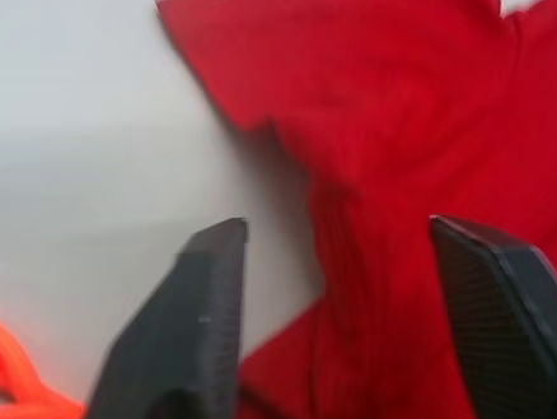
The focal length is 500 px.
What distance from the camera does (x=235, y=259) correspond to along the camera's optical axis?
8.3 cm

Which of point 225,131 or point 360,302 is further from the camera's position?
point 225,131

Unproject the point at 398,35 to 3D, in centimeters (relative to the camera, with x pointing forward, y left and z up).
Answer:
(15.5, -3.8, 5.5)

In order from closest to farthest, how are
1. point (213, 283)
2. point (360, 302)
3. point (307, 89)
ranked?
point (213, 283) < point (360, 302) < point (307, 89)

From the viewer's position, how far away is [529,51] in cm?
16.4

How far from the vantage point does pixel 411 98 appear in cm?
14.0

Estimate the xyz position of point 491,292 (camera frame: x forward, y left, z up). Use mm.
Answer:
(71, -30, -12)

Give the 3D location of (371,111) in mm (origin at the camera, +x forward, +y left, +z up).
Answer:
(131, -24, 26)

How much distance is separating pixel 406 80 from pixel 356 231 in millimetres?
62

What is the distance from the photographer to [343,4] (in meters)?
0.158

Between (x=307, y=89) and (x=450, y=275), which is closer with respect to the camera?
(x=450, y=275)

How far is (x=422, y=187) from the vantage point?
0.410ft

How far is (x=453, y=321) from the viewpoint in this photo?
8.7 centimetres

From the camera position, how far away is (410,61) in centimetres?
15.0

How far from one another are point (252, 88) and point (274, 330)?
2.85 inches

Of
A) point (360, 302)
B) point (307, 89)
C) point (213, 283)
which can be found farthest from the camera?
point (307, 89)

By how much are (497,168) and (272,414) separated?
9.0 cm

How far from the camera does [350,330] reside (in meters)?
0.096

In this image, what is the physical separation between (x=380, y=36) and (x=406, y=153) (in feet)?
0.155

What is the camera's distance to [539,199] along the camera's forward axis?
132 mm

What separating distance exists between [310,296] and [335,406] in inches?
0.94

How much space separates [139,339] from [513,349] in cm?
4.8

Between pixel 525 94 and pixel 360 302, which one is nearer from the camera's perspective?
pixel 360 302
